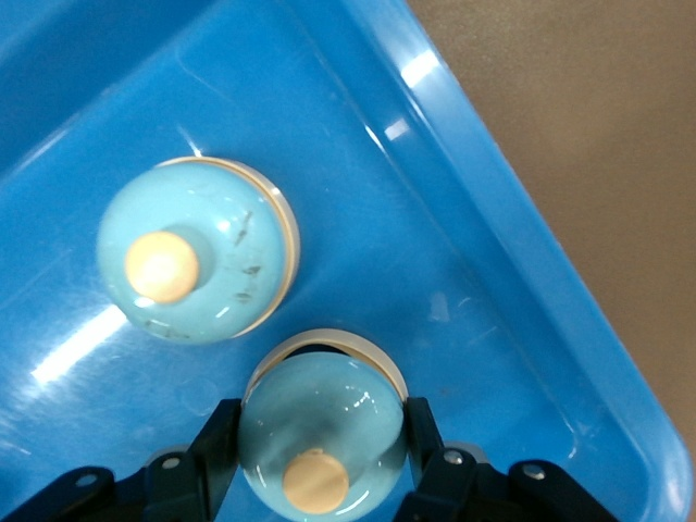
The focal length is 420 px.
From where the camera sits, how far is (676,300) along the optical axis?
0.523 feet

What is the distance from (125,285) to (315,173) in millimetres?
72

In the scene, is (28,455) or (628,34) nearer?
(628,34)

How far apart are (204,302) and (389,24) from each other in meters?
0.093

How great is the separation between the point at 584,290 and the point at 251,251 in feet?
0.329

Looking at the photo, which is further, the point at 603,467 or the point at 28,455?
the point at 28,455

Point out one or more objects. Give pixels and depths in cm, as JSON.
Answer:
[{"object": "tan button", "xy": [317, 484], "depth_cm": 12.2}]

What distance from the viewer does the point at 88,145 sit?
0.151 meters

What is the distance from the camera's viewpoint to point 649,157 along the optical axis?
0.494ft

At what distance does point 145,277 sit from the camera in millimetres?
113

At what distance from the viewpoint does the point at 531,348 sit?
0.502ft

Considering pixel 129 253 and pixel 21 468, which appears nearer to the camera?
pixel 129 253

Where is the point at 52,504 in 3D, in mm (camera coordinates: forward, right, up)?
(95, -68, -55)

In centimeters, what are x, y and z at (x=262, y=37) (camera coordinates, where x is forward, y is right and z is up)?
(14.3, -3.0, 7.7)

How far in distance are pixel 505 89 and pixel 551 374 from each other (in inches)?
4.06

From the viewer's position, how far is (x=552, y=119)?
149 millimetres

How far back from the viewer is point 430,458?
0.381 ft

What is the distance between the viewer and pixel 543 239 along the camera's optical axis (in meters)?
0.124
